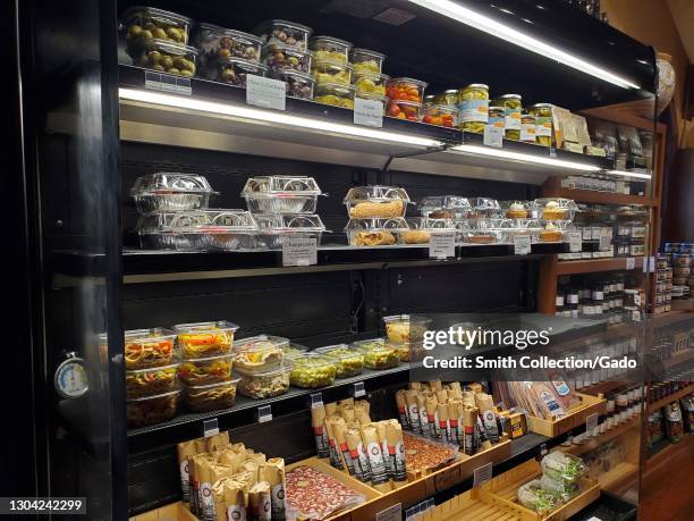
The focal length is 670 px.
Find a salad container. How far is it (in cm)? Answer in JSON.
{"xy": [204, 338], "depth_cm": 155.6}
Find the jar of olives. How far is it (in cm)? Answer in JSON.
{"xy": [474, 107], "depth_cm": 197.7}
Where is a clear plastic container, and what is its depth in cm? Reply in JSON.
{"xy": [170, 192], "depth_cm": 150.7}
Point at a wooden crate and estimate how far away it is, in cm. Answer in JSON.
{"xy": [569, 418], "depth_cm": 235.2}
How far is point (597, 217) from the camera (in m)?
3.12
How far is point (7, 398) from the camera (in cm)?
150.1
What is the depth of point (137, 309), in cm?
172.6
